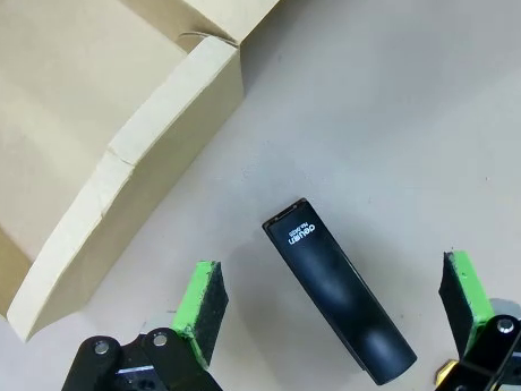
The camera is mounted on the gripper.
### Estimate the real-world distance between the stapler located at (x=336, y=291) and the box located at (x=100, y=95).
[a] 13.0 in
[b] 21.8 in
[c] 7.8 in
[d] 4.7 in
[c]

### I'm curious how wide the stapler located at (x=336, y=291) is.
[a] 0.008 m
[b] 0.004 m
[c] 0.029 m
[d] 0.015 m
[c]

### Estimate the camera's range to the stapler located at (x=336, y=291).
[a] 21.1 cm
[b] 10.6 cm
[a]

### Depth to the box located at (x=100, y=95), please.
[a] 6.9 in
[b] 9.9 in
[b]

